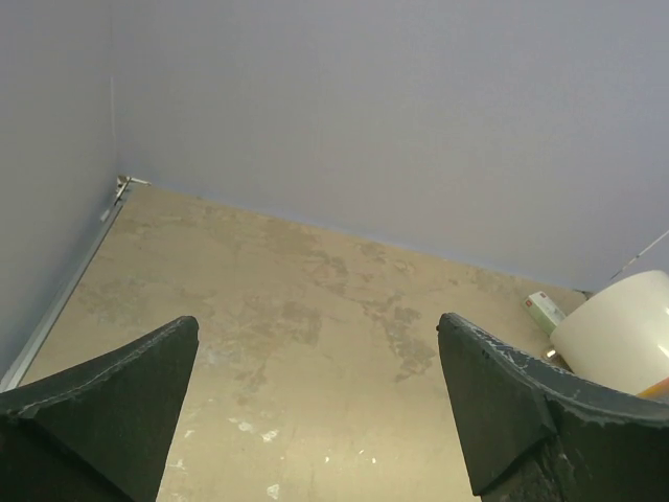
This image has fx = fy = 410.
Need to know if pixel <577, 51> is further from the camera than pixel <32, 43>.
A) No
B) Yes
B) Yes
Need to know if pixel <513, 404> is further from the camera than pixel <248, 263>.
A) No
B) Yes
A) No
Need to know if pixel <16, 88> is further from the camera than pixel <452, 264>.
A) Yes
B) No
B) No
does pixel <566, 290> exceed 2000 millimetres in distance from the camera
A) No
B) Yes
A) No
